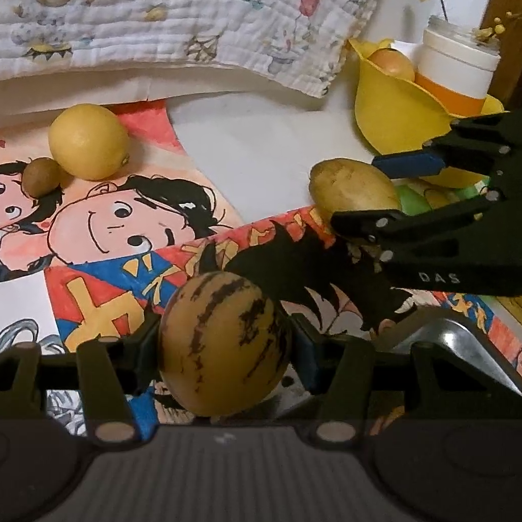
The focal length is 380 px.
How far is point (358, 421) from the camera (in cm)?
6.1
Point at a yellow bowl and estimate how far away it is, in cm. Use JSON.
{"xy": [398, 113], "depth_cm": 30.6}
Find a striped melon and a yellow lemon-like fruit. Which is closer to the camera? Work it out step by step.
Striped melon: pixel (223, 336), depth ≈ 12.0 cm
Yellow lemon-like fruit: pixel (88, 139), depth ≈ 23.7 cm
Comparison: 12.0 < 23.7
Closer to the camera: striped melon
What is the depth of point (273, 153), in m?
0.340
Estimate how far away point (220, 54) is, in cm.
29.2
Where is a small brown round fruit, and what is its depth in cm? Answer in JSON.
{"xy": [42, 173], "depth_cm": 23.9}
